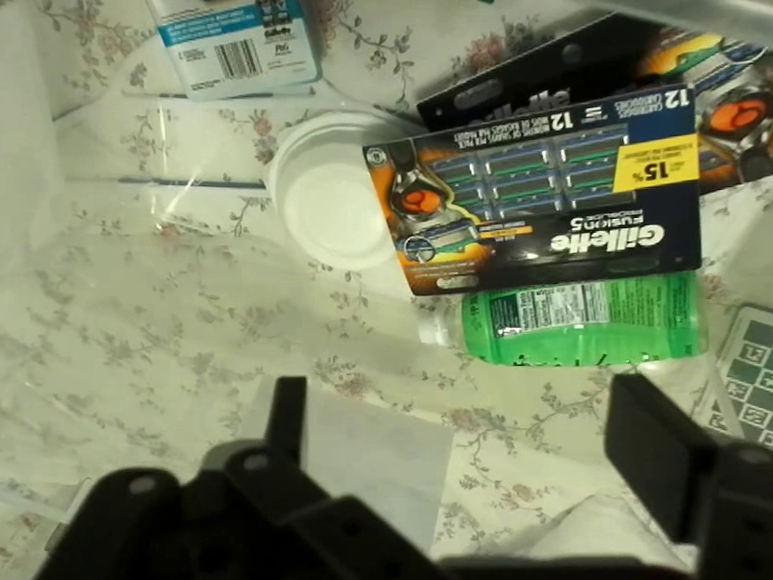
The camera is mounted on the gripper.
**Question:** Which direction word would guide someone correctly about where the pale rectangle is relative to the white-and-blue pack at pixel (239, 42), right or left?
**Answer:** Right.

**Question:** Which side of the pale rectangle, left or right as the camera sees it, would you poke so that it slides closer to the dark Gillette pack at pixel (537, 209)?
**Answer:** Left.

**Question:** After turning the printed photo 180 degrees, which side of the green bottle at pixel (583, 321) is the white-and-blue pack at pixel (239, 42) on, right or left?
**Answer:** Right.

**Question:** If a hook dragged the dark Gillette pack at pixel (537, 209) horizontally until it lined up with the picture's centre, would it move right or left?
**Answer:** Left.

